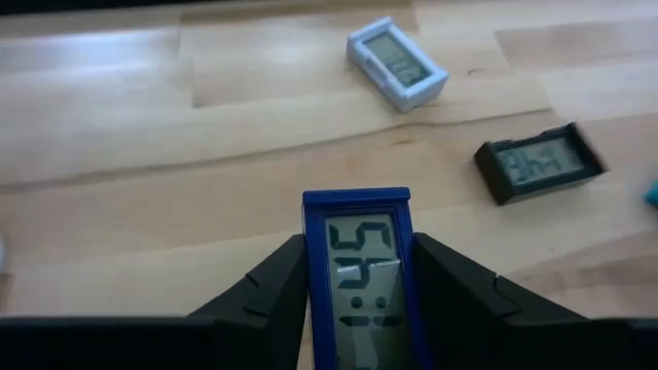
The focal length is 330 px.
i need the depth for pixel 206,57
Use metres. 0.221 metres
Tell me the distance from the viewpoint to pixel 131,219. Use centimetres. 17.2 centimetres
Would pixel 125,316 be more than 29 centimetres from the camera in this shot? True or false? false
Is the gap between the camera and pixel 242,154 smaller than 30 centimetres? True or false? true
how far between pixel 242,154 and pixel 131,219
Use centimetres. 6.6 centimetres
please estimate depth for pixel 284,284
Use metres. 0.070 metres
